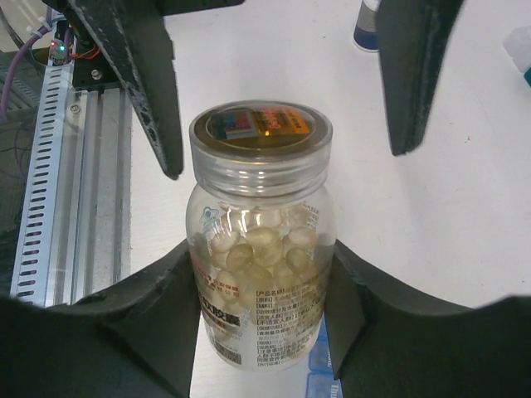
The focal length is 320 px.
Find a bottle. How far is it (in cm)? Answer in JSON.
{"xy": [260, 221], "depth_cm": 8.8}
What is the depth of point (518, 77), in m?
0.421
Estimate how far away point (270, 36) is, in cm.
46.0
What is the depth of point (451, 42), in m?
0.446
